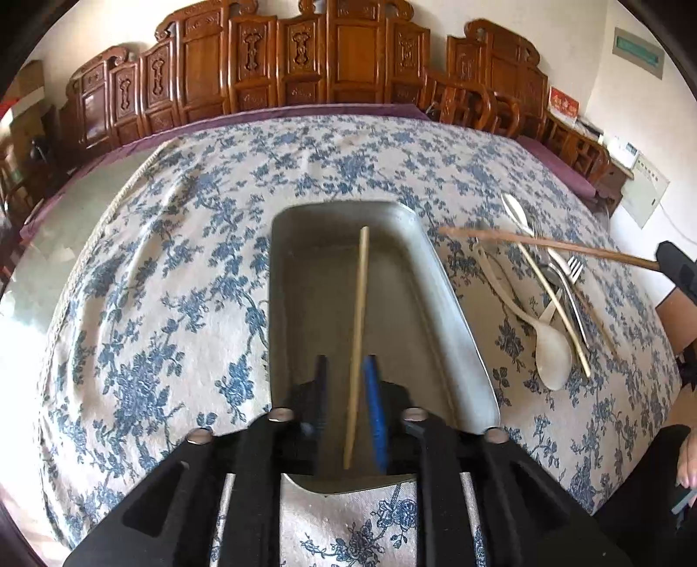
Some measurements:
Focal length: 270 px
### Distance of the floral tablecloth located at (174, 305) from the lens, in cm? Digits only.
21.3

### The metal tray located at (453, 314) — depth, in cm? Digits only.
17.0

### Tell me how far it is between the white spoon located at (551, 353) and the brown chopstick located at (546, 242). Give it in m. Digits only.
0.211

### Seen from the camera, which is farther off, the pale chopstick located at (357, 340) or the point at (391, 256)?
point at (391, 256)

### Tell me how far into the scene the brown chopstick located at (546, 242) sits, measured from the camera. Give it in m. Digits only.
0.306

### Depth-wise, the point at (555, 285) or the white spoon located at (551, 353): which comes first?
white spoon located at (551, 353)

